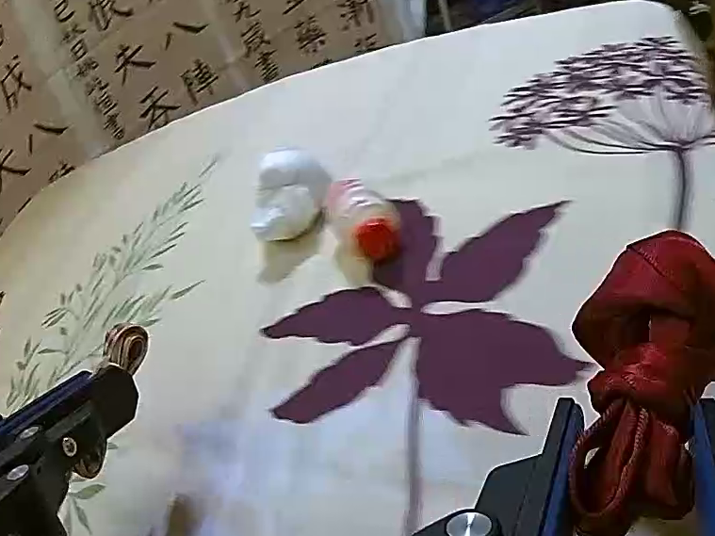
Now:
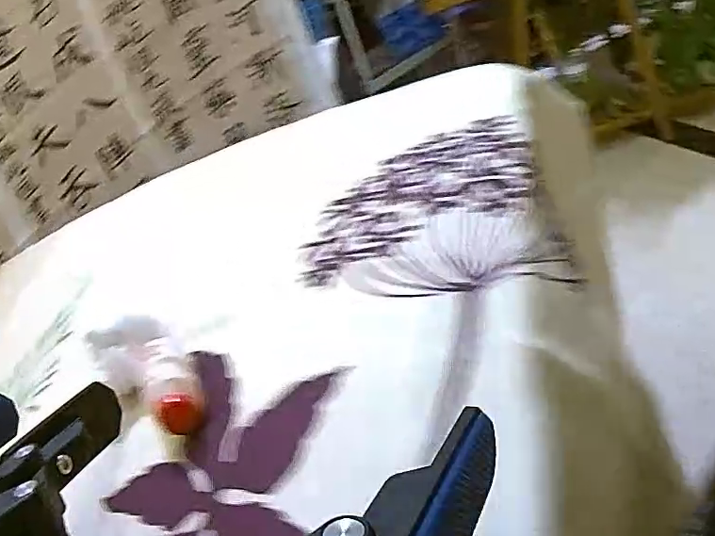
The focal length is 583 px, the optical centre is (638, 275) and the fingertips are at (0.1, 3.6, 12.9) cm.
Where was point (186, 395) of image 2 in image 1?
[387, 222]
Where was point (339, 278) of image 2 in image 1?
[539, 141]
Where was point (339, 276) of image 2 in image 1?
[538, 139]
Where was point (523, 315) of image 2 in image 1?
out of view
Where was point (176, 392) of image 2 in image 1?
[377, 218]
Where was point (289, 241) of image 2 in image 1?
[475, 117]
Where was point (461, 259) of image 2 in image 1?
[662, 129]
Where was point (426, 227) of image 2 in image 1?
[619, 107]
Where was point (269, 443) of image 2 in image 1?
[485, 262]
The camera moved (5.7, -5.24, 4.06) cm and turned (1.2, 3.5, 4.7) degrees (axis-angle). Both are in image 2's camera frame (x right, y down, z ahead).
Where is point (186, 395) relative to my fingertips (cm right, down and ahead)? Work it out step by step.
Same point in image 1: (387, 222)
Lens distortion: too large to triangulate
Estimated depth: about 16.4 cm
Right of the camera: about -16.7 cm
Down from the camera: about 4.4 cm
From the fingertips = (right, down, depth) - fingertips = (-16.7, 4.4, 16.4) - (0.1, 3.6, 12.9) = (-16.8, 0.8, 3.5) cm
If I closed now, would that point be between the fingertips? no
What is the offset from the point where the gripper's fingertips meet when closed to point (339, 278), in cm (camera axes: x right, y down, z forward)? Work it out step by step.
Same point in image 1: (539, 141)
Lens distortion: too large to triangulate
Estimated depth: about 21.7 cm
Right of the camera: about -12.3 cm
Down from the camera: about 0.1 cm
From the fingertips = (right, down, depth) - fingertips = (-12.3, 0.1, 21.7) - (0.1, 3.6, 12.9) = (-12.4, -3.5, 8.8) cm
If I closed now, would that point be between the fingertips? no
